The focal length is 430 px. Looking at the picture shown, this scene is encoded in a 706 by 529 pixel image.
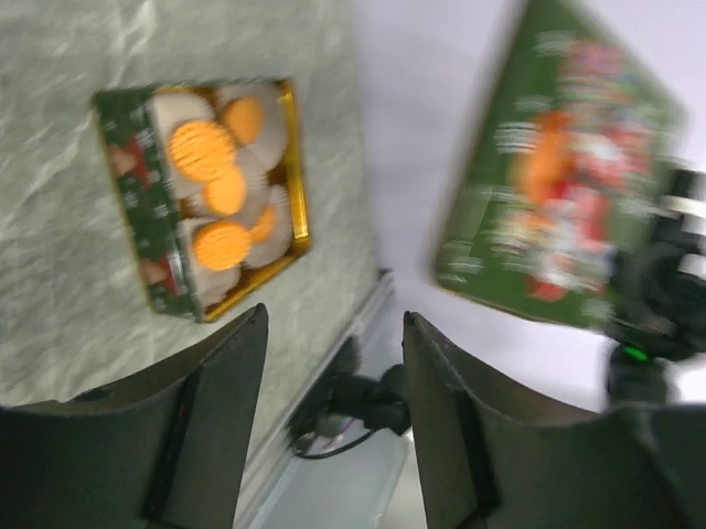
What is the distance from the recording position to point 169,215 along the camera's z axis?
28.6cm

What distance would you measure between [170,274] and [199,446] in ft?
0.810

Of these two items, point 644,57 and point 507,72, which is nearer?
point 507,72

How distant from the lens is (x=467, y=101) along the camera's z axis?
650 mm

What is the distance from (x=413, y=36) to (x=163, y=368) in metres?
0.669

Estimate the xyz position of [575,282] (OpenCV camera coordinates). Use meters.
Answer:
(0.143, 0.010, 0.275)

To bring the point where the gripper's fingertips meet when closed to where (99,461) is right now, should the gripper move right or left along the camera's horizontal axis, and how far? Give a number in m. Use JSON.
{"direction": "left", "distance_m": 0.026}

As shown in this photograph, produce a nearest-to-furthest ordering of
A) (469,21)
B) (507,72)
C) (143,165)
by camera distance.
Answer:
(507,72) → (143,165) → (469,21)

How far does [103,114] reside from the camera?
0.909 feet

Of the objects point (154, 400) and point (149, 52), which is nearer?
point (154, 400)

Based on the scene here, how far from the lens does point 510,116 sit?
0.222 metres

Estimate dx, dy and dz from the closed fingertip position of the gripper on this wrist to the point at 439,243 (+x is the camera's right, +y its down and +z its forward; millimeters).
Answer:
(52, -30, 79)

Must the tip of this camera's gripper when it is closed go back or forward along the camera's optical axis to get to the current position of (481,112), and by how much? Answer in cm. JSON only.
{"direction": "forward", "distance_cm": 7.4}

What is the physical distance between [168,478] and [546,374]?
0.870 meters

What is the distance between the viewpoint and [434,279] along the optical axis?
0.760ft

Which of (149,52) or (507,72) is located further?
(149,52)

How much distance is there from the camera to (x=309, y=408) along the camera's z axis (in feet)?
1.929

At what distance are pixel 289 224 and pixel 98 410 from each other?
15.68 inches

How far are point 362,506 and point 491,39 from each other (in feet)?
2.782

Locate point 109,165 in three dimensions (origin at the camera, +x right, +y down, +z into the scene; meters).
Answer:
(-0.166, -0.070, 0.293)

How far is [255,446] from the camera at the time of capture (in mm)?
488

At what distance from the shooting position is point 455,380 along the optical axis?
8.7cm

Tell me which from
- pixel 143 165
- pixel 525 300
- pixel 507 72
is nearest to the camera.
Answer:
pixel 507 72

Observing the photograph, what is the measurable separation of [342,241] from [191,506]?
56.8cm

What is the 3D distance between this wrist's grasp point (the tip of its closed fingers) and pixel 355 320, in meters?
0.569

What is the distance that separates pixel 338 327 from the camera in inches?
25.98

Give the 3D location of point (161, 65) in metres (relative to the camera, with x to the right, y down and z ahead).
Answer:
(-0.144, -0.153, 0.324)
